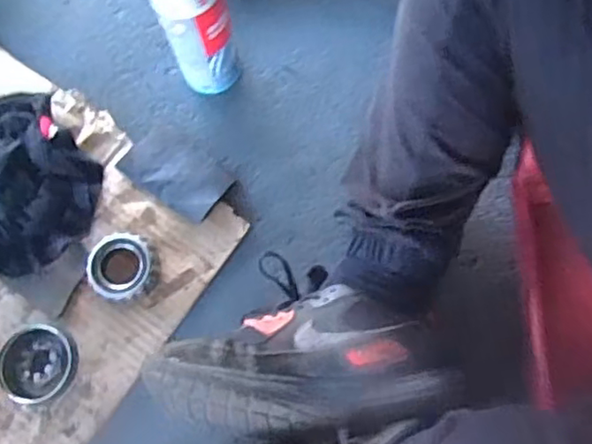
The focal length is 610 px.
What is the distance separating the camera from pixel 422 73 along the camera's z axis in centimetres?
48.9

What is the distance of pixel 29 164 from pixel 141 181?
0.114 metres

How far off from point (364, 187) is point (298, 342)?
0.157 metres

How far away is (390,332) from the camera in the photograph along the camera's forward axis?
20.49 inches

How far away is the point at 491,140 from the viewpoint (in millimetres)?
515

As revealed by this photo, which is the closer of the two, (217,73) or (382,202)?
(382,202)

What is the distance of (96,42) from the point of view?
27.84 inches

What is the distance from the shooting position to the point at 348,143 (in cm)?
65.8

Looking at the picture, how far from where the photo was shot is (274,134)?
669mm

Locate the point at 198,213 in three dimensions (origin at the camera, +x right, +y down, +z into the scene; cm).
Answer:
(-10.1, -1.1, 63.8)

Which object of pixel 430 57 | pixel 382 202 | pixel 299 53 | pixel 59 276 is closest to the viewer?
pixel 430 57

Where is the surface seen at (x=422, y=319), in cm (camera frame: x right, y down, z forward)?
(11.0, 8.3, 54.0)

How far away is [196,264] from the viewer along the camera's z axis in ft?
2.068

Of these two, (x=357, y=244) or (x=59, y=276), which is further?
(x=59, y=276)

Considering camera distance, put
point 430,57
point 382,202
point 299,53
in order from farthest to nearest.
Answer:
1. point 299,53
2. point 382,202
3. point 430,57

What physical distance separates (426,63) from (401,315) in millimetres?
213

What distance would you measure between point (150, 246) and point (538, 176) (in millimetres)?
381

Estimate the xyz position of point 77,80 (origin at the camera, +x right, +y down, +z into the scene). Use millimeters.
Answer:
(-247, -161, 687)

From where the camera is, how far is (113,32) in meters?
0.709

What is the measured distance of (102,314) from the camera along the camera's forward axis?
0.619 meters

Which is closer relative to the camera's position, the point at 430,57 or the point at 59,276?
the point at 430,57

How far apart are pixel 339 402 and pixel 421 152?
217 mm

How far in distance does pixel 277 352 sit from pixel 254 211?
0.572ft
